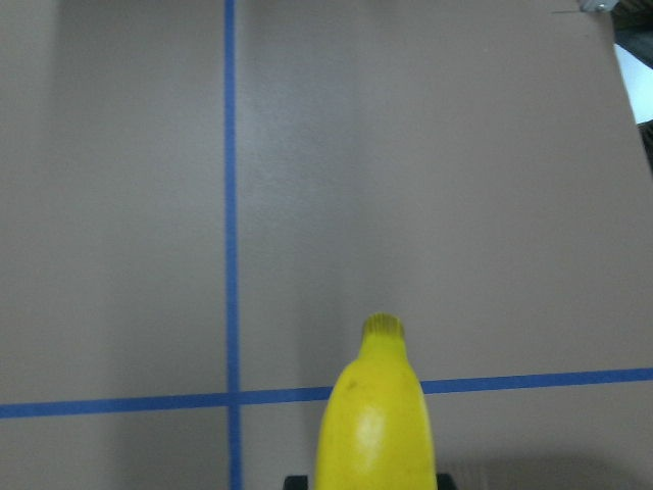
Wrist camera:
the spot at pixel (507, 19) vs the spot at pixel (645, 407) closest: The spot at pixel (645, 407).
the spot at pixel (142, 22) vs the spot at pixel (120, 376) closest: The spot at pixel (120, 376).
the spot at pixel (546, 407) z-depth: 38 centimeters.
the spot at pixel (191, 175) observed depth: 42 centimeters.
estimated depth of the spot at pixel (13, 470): 35 centimeters.
